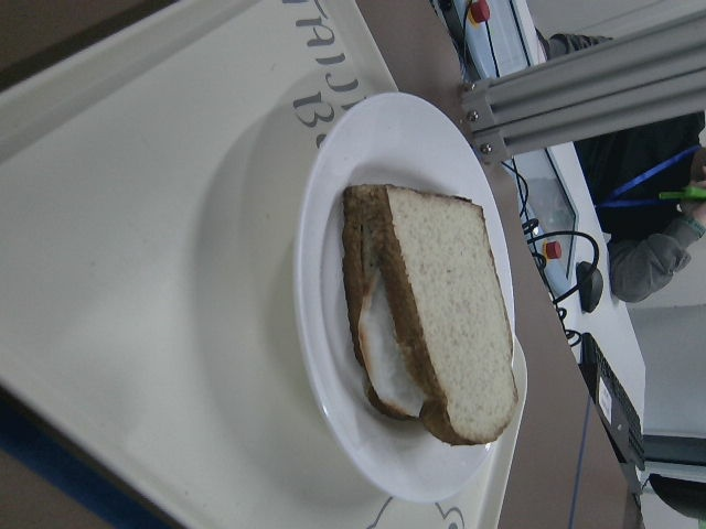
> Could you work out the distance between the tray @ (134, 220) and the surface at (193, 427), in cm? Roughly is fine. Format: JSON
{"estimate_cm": 8}
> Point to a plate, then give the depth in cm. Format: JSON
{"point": [364, 144], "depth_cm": 27}
